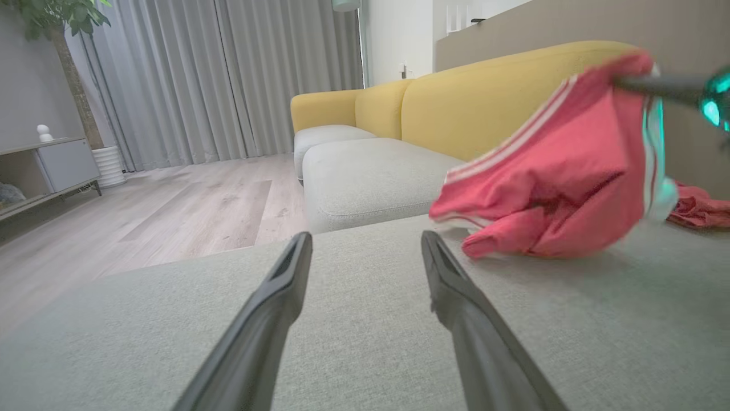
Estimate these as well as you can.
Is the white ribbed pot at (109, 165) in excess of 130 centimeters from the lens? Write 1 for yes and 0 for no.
1
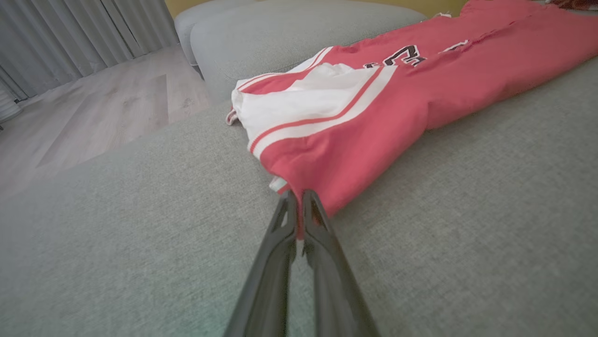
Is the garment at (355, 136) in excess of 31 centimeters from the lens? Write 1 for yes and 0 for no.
0
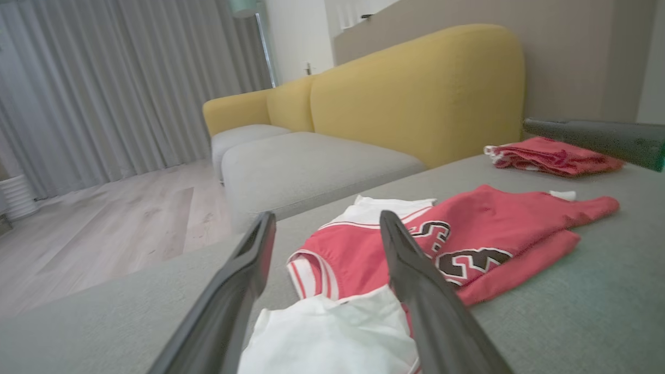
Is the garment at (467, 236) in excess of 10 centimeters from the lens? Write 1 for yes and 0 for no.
1
